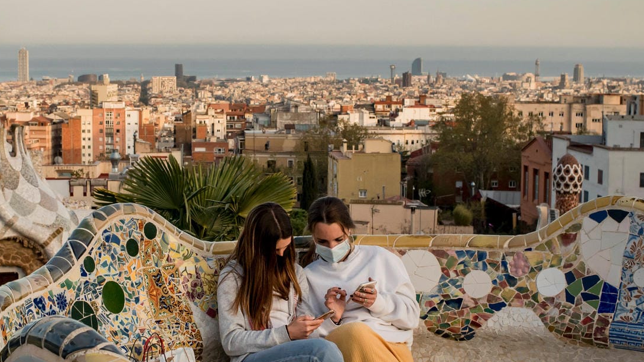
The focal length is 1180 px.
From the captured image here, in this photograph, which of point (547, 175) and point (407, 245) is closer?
point (407, 245)

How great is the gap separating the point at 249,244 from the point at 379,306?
1.74ft

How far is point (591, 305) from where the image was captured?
5018 millimetres

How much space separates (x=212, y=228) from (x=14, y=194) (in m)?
3.92

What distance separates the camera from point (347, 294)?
4.43 m

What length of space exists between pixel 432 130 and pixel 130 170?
69.9 meters

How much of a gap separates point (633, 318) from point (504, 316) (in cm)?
53

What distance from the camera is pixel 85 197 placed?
70.9ft

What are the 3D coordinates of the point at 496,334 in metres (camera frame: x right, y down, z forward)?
(0.74, 0.66, 5.06)

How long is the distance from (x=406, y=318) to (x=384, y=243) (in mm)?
744

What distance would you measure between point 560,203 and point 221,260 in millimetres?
6246

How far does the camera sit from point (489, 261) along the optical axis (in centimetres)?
511

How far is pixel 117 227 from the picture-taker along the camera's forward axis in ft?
14.7

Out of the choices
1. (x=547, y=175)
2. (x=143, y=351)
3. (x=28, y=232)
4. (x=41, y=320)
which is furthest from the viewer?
(x=547, y=175)

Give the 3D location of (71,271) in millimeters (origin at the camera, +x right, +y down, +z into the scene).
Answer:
(-907, 329, 4248)

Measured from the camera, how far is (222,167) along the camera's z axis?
8364 mm

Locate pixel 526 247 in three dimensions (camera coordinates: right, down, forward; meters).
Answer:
(0.88, 0.29, 5.11)

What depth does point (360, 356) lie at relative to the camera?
3.97 metres

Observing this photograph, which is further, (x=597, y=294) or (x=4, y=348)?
(x=597, y=294)

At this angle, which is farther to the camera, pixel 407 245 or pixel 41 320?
pixel 407 245

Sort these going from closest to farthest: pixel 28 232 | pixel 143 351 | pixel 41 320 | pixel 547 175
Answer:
pixel 41 320 < pixel 143 351 < pixel 28 232 < pixel 547 175

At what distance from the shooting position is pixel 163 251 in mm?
4632

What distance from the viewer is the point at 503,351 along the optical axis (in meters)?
5.01
